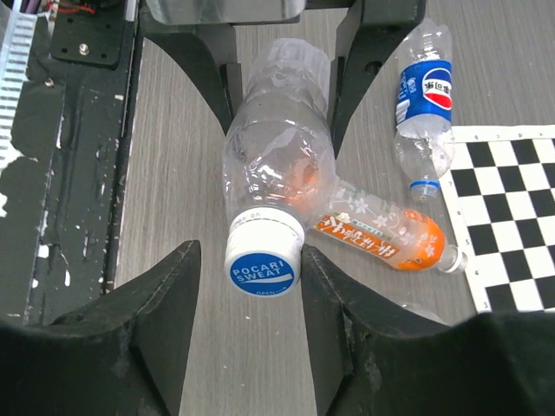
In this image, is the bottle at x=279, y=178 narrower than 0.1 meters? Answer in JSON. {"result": true}
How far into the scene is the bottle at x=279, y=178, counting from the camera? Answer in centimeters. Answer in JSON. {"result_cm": 16}
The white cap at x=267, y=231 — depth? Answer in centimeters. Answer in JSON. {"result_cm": 13}
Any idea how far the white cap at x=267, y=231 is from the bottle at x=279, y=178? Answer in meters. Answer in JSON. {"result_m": 0.04}
